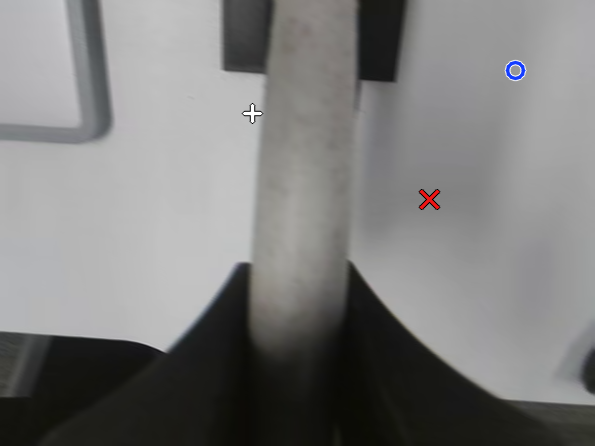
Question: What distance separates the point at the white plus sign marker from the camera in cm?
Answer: Estimated at 21.4 centimeters.

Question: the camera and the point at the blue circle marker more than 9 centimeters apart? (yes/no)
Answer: yes

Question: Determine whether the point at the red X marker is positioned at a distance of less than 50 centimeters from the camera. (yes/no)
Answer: yes

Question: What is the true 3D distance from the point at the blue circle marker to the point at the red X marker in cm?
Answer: Around 6.9 centimeters.

